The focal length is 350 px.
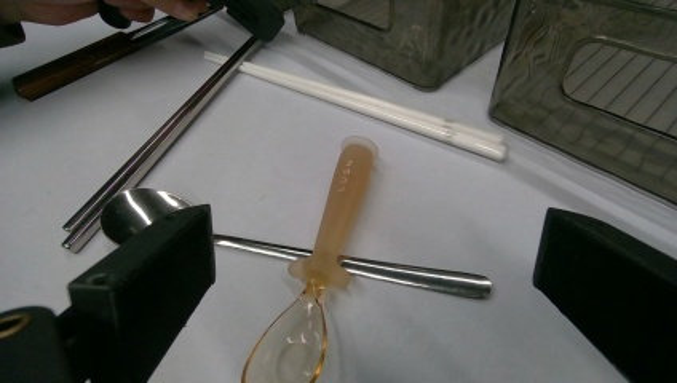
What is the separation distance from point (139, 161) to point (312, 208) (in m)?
0.118

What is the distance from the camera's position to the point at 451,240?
0.159 meters

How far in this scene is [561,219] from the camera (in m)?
0.081

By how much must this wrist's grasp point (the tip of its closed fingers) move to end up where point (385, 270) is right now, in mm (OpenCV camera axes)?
(12, 28, 40)

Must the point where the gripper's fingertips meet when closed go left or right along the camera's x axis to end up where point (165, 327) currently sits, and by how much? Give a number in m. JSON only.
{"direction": "left", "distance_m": 0.042}

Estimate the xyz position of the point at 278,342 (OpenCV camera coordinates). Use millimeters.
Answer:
(-24, 60, 137)

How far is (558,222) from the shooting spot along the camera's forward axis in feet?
0.269

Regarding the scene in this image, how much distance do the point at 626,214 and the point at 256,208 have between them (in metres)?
0.177

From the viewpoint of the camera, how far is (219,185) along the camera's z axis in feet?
0.646

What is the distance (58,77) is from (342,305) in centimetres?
30.5

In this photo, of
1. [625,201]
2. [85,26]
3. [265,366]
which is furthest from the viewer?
[85,26]

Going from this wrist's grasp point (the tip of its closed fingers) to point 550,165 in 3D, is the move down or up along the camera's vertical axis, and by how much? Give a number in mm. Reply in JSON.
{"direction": "up", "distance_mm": 20}

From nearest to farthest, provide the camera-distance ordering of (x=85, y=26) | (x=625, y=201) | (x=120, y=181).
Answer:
1. (x=625, y=201)
2. (x=120, y=181)
3. (x=85, y=26)

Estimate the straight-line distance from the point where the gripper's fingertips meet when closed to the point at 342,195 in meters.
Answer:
0.059

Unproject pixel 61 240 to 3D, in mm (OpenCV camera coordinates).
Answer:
(-148, 26, 184)

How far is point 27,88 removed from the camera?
0.274 m

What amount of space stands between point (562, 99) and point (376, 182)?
0.332 ft

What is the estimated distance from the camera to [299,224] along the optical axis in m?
0.174

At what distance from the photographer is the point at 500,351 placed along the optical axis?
0.127 m

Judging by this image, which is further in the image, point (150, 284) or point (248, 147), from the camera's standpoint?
point (248, 147)

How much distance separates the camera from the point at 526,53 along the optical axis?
0.564ft

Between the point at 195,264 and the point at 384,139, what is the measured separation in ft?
0.491

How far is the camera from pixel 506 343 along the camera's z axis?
12.9 centimetres

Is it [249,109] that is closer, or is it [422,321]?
[422,321]

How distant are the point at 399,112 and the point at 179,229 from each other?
0.170m

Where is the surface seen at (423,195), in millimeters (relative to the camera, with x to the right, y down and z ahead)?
(44, 2, 177)

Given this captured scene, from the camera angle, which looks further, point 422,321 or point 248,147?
point 248,147
